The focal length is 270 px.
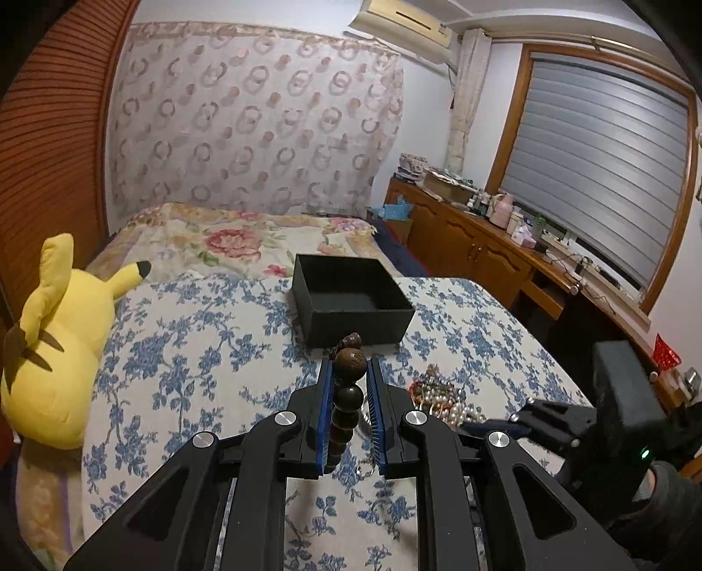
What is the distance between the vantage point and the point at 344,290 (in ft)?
1.376

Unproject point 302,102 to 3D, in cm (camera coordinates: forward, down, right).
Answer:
(161.0, -146.3, -36.2)

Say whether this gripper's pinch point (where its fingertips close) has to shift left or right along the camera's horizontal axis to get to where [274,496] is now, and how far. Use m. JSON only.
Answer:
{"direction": "left", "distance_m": 0.019}

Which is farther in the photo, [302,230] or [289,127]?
[289,127]

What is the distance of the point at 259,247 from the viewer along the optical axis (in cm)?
108.6

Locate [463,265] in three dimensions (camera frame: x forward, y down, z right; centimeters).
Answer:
(162.4, -21.1, 72.4)

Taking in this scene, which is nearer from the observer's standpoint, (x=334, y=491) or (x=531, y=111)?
(x=334, y=491)

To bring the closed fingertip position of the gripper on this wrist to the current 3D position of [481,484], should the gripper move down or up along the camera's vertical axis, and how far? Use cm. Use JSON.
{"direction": "down", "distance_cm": 1.7}

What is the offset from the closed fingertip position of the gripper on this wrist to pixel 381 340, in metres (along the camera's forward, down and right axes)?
(0.206, 0.018, 0.038)

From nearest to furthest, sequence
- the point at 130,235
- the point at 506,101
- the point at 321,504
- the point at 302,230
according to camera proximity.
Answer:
1. the point at 321,504
2. the point at 130,235
3. the point at 302,230
4. the point at 506,101

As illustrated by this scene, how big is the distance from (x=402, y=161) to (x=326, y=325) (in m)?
2.331

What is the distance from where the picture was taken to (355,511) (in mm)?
167

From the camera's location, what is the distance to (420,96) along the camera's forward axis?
6.043 feet

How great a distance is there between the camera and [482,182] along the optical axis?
1859mm

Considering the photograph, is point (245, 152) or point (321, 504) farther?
point (245, 152)

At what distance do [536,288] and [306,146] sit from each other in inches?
72.91

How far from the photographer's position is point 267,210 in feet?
6.687

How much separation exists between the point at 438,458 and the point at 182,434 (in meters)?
0.221

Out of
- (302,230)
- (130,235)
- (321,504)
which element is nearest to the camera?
(321,504)

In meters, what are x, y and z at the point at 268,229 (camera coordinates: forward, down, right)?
(1.249, -0.341, -0.404)

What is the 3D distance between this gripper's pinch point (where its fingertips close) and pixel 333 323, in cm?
16.3

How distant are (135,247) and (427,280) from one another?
1.022 metres

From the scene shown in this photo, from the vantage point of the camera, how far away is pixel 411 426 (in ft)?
0.248

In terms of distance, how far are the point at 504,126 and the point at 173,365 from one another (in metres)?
2.386

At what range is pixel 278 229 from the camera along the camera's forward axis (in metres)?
1.268

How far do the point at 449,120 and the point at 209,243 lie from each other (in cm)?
235.2

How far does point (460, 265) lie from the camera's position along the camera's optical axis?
1645 mm
